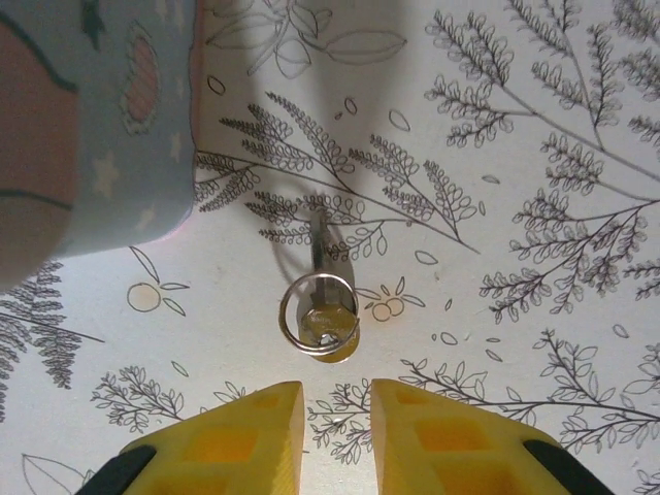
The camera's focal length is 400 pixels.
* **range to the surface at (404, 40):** 10.3 cm
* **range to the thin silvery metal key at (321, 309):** 10.5 cm
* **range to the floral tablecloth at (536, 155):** 10.8 cm
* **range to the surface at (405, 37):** 10.3 cm
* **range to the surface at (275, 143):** 10.4 cm
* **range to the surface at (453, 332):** 11.1 cm
